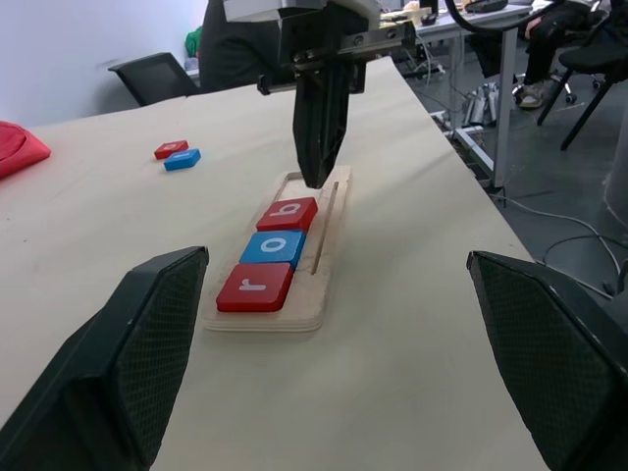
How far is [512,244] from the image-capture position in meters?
0.195

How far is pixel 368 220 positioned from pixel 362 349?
9.9 cm

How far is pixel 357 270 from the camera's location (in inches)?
7.83

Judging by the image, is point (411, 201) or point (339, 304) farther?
point (411, 201)

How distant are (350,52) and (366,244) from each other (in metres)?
0.105

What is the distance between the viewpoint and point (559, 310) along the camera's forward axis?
67 mm

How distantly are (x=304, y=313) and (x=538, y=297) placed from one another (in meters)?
0.108

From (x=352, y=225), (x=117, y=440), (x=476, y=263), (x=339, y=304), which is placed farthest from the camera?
(x=352, y=225)

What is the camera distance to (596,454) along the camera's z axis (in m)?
0.061

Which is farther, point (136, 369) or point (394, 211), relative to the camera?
point (394, 211)

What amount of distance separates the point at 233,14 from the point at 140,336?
174 mm

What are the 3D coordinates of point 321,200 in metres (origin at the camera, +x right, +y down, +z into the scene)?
(0.005, -0.023, 0.249)

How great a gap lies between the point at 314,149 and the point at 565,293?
184mm

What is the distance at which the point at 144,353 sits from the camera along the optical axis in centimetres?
6.5

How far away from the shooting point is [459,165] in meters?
0.282

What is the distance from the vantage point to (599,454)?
0.061 metres

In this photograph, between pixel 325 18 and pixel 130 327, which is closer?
pixel 130 327

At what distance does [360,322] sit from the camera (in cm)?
16.8

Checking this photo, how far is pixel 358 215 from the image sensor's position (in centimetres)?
24.0

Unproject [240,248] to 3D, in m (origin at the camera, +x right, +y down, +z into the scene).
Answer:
(-0.042, 0.007, 0.223)

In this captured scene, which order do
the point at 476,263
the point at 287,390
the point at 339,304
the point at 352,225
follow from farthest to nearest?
the point at 352,225, the point at 339,304, the point at 287,390, the point at 476,263

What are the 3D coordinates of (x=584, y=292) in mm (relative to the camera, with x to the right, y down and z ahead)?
(50, 11, 71)
